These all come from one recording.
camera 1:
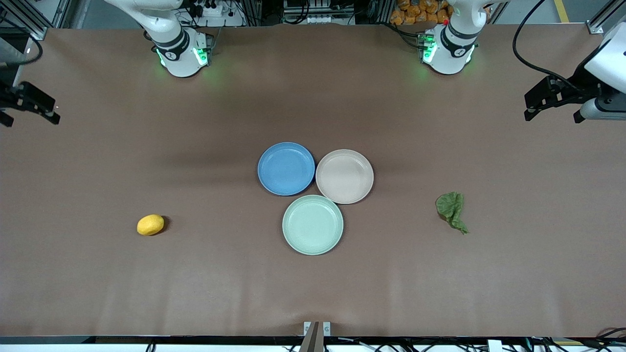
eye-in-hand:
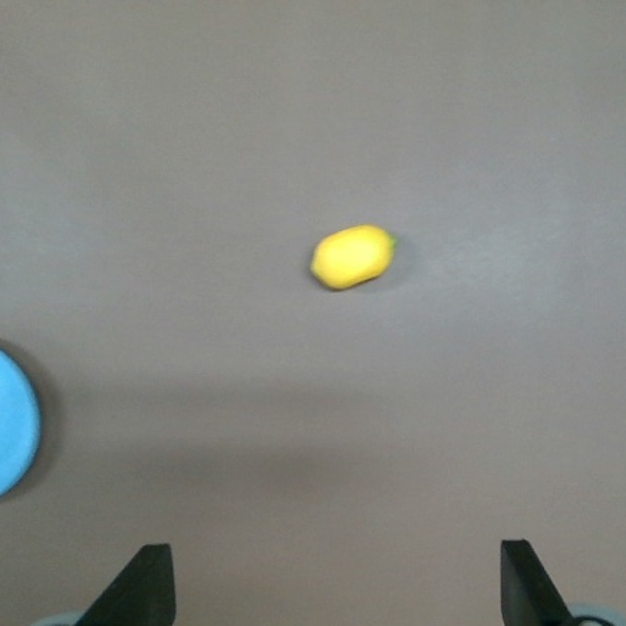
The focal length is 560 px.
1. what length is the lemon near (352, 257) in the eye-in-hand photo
About 9.6 cm, I think.
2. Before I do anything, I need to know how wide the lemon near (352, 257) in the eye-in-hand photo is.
About 5.8 cm, judging by the image.
